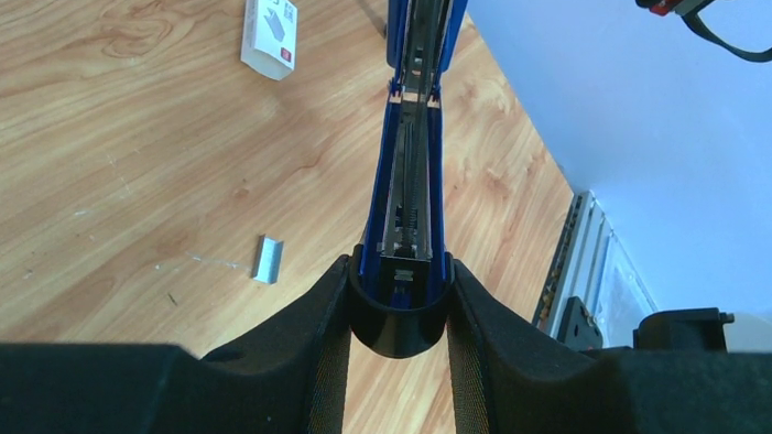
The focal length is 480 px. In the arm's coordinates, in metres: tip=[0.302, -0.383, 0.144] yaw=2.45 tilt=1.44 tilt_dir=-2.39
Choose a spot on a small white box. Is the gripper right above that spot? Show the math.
Small white box: pixel (269, 35)
Where the gripper would land: (209, 336)
Offset right in the picture ~ -0.013 m, ignoring height (the point only appears right of the landing spot because of the viewpoint)
Offset up in the picture ~ 0.184 m
Picture right, in the arm's axes = (cos(yaw), sin(yaw)) = (cos(2.45), sin(2.45)) = (-0.770, 0.638)
Picture up, in the arm's axes = (-sin(yaw), cos(yaw)) = (-0.638, -0.770)
Move = offset right * picture right + offset up * picture up = -0.013 * (-0.770, 0.638) + 0.184 * (-0.638, -0.770) = (-0.107, -0.150) m
Target = tip + move = (0.302, -0.383) + (-0.107, -0.150) = (0.195, -0.533) m
Distance to move = sqrt((-0.107)**2 + (-0.150)**2) = 0.184 m
Lined up (within 0.02 m)? 0.184 >= 0.02, so no
